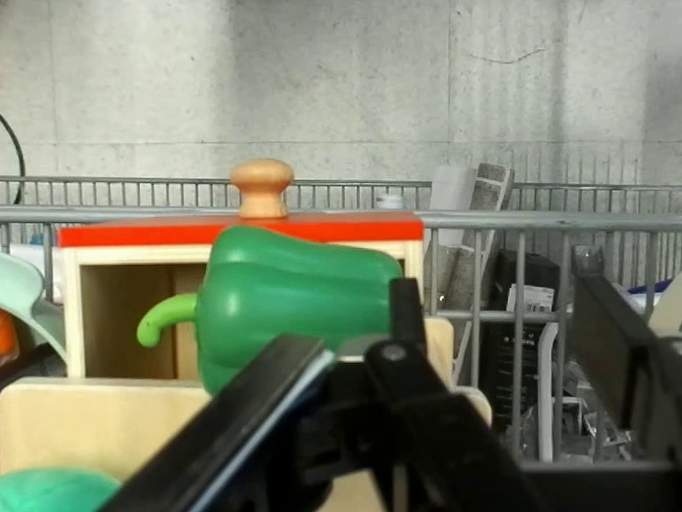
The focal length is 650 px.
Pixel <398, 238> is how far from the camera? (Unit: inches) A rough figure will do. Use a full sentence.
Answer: The range from the camera to pixel <398, 238> is 8 in.
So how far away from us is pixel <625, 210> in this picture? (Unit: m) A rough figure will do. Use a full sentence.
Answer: The distance from the camera to pixel <625, 210> is 0.90 m.
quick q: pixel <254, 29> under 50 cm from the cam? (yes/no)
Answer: No
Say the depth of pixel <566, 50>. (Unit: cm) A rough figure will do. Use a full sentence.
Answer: The estimated depth of pixel <566, 50> from the camera is 94 cm.
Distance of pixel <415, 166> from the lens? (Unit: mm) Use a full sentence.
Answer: The range from the camera to pixel <415, 166> is 984 mm.
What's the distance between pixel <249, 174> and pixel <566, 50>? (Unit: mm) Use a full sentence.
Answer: distance from pixel <249, 174> to pixel <566, 50> is roughly 845 mm
